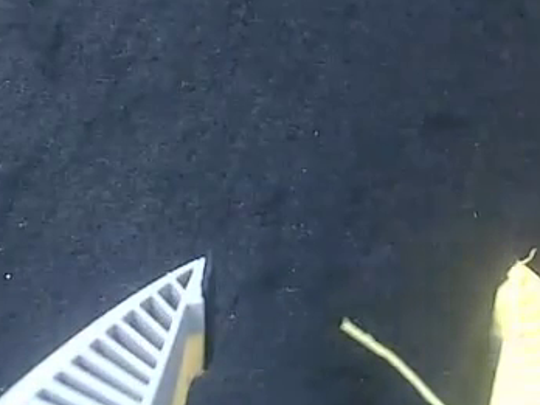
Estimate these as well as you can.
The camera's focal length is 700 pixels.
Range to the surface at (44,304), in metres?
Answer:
0.185 metres
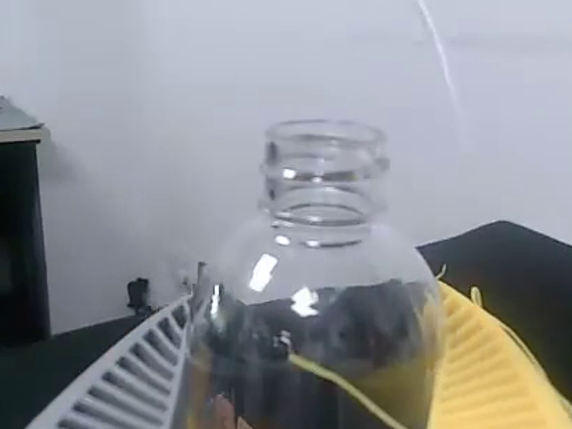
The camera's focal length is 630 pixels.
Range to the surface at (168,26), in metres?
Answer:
1.346 metres
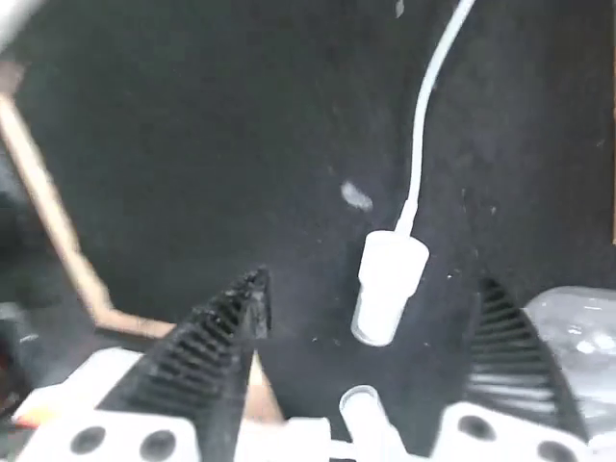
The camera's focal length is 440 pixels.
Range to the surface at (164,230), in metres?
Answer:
0.172 metres
